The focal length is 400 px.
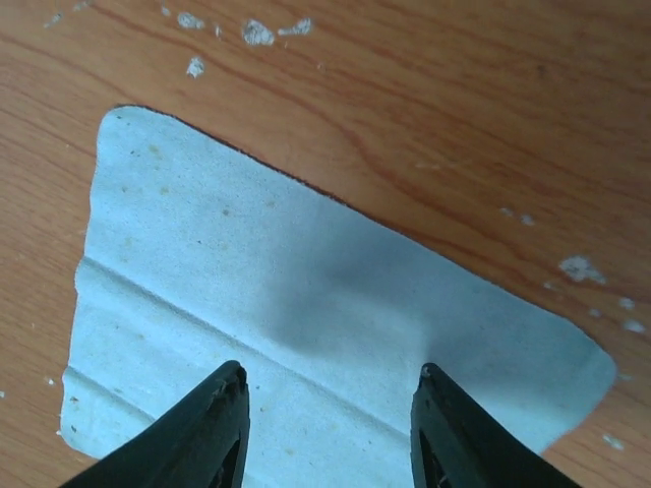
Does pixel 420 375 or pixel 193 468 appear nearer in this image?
pixel 193 468

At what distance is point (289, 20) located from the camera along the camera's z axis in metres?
0.079

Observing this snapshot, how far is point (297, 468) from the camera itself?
12.5cm

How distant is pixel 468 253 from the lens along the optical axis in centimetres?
8.6

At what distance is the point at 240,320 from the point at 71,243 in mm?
57

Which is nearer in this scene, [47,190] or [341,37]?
[341,37]

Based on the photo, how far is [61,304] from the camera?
12.9cm

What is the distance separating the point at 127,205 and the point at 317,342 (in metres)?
0.063

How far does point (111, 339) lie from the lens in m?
0.128

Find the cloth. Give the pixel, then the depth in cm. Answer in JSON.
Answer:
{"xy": [305, 295], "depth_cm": 10.1}

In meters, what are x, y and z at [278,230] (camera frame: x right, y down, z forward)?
(-0.011, -0.003, 0.097)

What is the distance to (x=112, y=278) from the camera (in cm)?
11.8

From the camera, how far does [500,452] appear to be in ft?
0.183

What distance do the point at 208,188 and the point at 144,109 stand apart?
0.024 meters

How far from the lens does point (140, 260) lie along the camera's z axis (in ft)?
0.368

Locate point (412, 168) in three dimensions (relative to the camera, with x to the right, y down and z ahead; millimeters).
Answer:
(18, -15, 83)

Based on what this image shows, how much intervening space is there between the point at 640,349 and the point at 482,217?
0.144 ft
